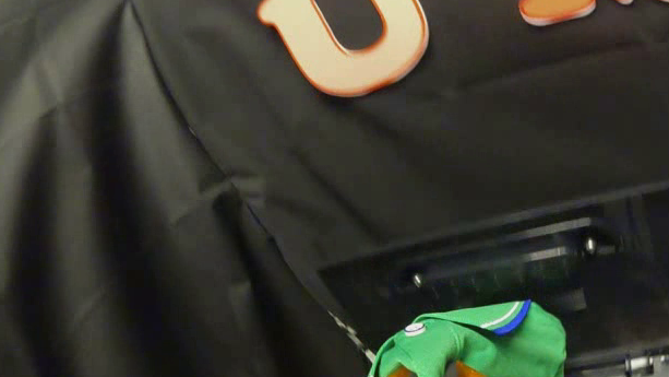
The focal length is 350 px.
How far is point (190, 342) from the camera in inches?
24.74

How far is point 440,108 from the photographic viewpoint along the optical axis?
0.573 meters

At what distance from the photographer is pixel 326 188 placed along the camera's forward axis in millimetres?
796

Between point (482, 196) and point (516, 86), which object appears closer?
point (516, 86)

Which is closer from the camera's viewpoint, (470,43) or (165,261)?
(470,43)

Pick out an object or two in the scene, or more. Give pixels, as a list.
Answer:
- green garment (489, 351)

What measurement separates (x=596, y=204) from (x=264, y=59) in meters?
0.682

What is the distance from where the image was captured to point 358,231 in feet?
2.692

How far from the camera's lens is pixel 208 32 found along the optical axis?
714 mm

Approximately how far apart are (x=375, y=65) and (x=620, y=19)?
16.63 inches

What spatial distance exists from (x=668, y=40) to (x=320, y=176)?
0.748 metres

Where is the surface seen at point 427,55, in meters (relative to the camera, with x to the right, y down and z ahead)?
(0.139, -0.257, 0.533)

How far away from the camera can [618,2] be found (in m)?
0.324

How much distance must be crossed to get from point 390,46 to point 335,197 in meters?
0.397

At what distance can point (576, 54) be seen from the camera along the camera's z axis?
0.407 metres

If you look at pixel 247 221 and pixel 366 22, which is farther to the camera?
pixel 247 221

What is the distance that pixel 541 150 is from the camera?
0.516 metres

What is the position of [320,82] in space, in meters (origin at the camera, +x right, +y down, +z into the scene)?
(-0.037, -0.232, 0.654)
